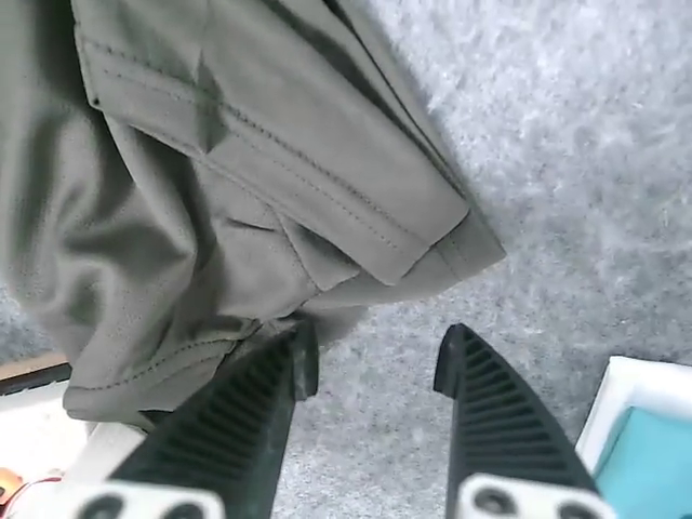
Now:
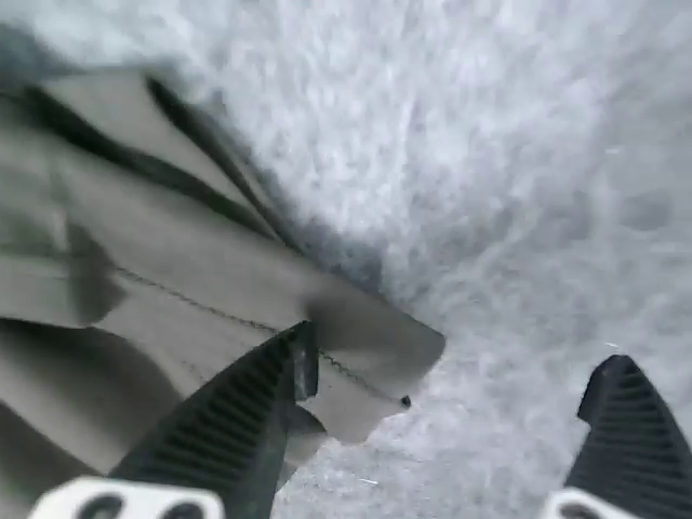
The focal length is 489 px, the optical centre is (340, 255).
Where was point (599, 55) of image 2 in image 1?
out of view
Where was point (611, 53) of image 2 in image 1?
out of view
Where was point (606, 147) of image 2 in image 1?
out of view
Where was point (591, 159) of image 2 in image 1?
out of view
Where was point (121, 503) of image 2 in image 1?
on the gripper
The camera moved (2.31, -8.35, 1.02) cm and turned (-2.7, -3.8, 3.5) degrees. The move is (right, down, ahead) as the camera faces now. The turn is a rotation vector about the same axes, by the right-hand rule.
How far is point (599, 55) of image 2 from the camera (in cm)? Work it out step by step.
Same point in image 1: out of view, so can't triangulate
Estimated depth ≈ 9.9 cm
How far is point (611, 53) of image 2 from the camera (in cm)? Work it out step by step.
Same point in image 1: out of view, so can't triangulate
Estimated depth ≈ 9.8 cm
